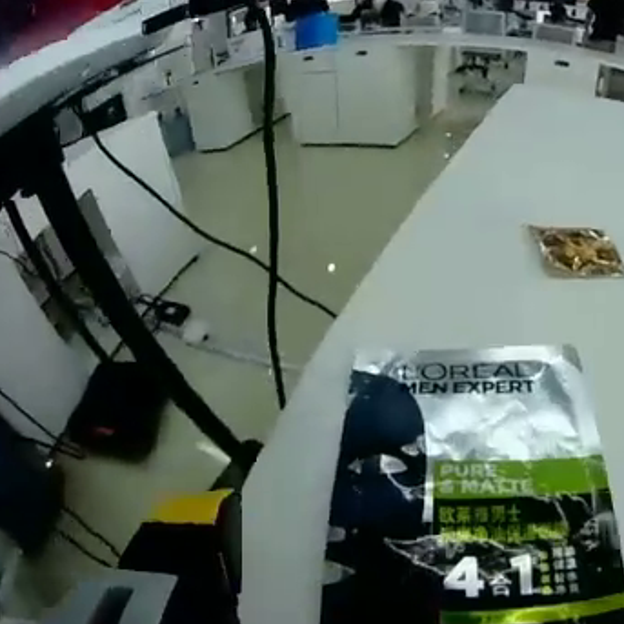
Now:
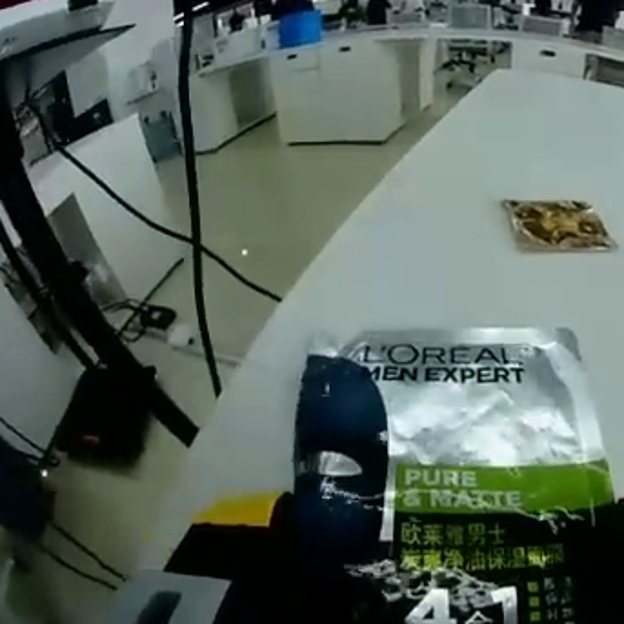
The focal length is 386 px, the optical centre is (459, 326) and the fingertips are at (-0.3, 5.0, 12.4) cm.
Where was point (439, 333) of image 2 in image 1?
[463, 353]
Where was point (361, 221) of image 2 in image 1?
[400, 245]
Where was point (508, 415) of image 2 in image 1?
[522, 419]
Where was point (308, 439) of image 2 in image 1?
[355, 443]
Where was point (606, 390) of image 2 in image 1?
[606, 399]
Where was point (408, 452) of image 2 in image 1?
[442, 451]
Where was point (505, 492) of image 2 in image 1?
[520, 480]
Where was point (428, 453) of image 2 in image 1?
[458, 452]
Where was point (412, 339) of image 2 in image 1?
[441, 358]
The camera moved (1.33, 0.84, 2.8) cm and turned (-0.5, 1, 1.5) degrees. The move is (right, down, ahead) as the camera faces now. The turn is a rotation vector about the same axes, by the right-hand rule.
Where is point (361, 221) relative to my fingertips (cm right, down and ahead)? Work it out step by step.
In image 1: (400, 245)
Lens distortion: too large to triangulate
Depth: about 24.7 cm
Right of the camera: about -6.6 cm
Down from the camera: about -7.1 cm
From the fingertips = (right, down, depth) - fingertips = (-6.6, -7.1, 24.7) - (-0.3, 5.0, 12.4) = (-6.3, -12.1, 12.3) cm
Would the fingertips close on that exact spot? no
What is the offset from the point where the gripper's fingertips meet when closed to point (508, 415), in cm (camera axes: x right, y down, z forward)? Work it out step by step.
In image 1: (522, 419)
Lens distortion: too large to triangulate
Depth: about 14.8 cm
Right of the camera = (x - centre x) * depth / focal length = (508 - 459) * 14.8 / 386 = 1.9 cm
Down from the camera = (y - centre y) * depth / focal length = (415 - 326) * 14.8 / 386 = 3.4 cm
From the fingertips = (right, down, depth) - fingertips = (1.9, 3.4, 14.8) - (-0.3, 5.0, 12.4) = (2.2, -1.6, 2.4) cm
Would the fingertips close on that exact spot? no
